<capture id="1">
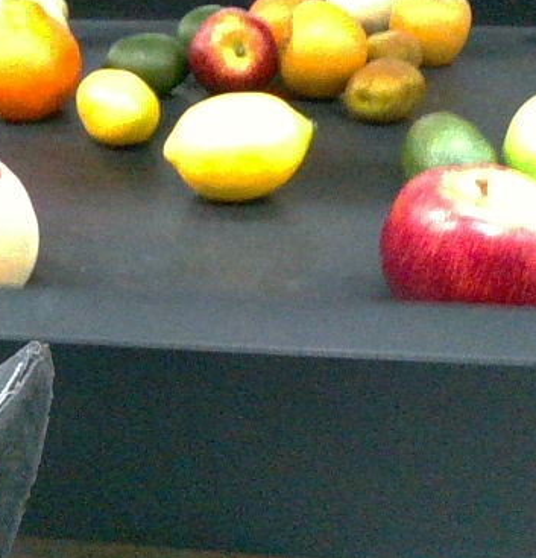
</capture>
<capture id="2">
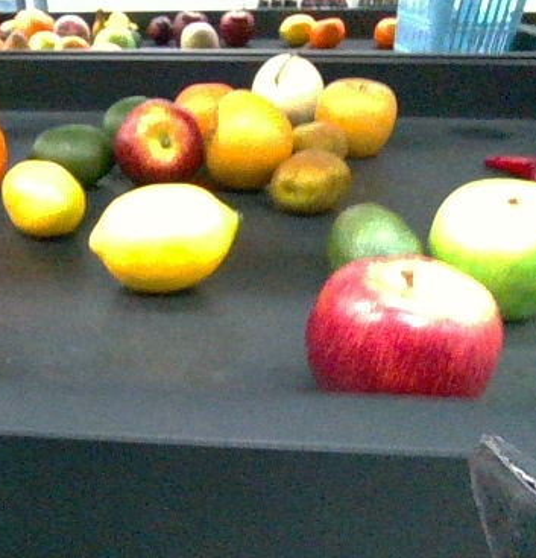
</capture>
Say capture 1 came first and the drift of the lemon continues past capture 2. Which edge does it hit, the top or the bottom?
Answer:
The bottom
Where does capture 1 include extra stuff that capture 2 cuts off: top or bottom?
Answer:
Bottom
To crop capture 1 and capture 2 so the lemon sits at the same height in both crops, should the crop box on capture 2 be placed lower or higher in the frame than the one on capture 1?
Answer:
Lower
